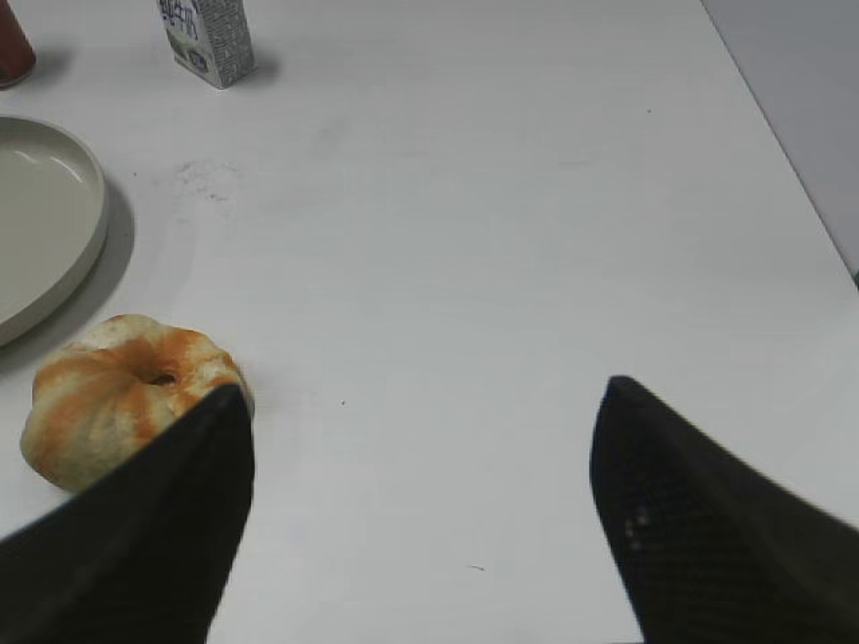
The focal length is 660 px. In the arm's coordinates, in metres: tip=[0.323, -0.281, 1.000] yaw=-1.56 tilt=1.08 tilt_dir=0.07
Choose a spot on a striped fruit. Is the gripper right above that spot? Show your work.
Striped fruit: pixel (114, 396)
Spot straight below the gripper: below the picture
Gap right in the picture ≈ -0.169 m
Gap up in the picture ≈ 0.110 m
Picture right, in the arm's axes = (cos(yaw), sin(yaw)) = (cos(-1.56), sin(-1.56)) = (0.011, -1.000)
Picture up, in the arm's axes = (-sin(yaw), cos(yaw)) = (1.000, 0.011)
Move = gap right * picture right + gap up * picture up = -0.169 * (0.011, -1.000) + 0.110 * (1.000, 0.011) = (0.108, 0.170) m
Target = tip + move = (0.323, -0.281) + (0.108, 0.170) = (0.431, -0.111) m
Distance to move = sqrt(0.108^2 + 0.170^2) = 0.201 m
Lined up (within 0.02 m)? 0.201 >= 0.02, so no
